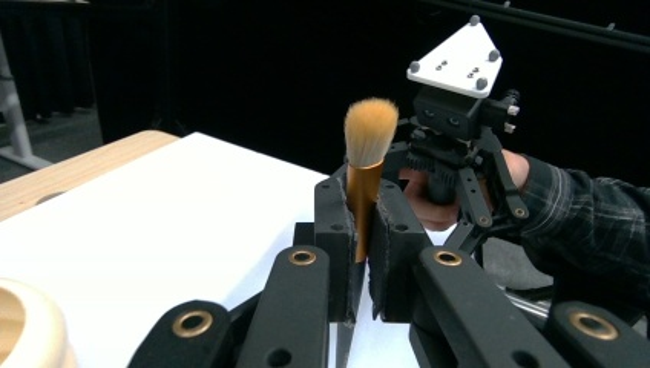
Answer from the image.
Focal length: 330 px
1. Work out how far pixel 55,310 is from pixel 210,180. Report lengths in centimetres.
About 32.1 cm.
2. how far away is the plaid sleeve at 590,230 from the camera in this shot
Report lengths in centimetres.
Looks like 29.4 cm.
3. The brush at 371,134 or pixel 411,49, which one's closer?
The brush at 371,134, by the look of it.
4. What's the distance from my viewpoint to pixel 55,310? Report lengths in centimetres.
Looks like 17.3 cm.
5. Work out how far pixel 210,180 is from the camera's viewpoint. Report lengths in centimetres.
It's roughly 48.5 cm from the lens.
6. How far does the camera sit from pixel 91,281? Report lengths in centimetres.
Close to 30.2 cm.
